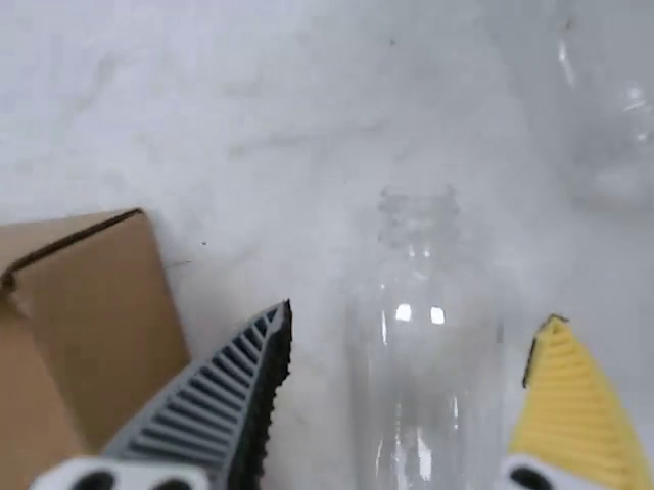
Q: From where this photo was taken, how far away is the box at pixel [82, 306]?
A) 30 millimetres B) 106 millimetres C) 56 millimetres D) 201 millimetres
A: B)
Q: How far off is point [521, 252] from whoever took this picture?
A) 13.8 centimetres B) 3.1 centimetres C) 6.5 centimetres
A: A)
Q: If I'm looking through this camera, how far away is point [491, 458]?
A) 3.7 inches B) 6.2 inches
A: B)
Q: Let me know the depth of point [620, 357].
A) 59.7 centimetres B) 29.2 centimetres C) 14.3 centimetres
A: C)
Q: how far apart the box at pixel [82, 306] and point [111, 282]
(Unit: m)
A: 0.015 metres
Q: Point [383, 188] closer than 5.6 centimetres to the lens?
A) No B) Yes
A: A)
